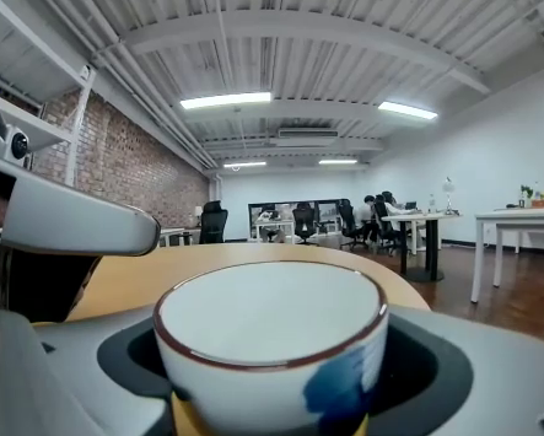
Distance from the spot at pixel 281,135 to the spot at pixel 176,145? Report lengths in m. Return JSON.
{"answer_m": 2.11}
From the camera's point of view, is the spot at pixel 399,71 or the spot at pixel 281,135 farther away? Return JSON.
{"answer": "spot at pixel 281,135"}
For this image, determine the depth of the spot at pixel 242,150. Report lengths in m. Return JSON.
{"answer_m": 4.15}
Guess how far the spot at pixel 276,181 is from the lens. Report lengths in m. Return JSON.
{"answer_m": 4.55}
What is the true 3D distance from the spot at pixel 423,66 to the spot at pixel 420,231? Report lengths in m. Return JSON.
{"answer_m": 2.50}
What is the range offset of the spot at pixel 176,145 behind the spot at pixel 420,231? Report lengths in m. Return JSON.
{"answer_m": 0.80}
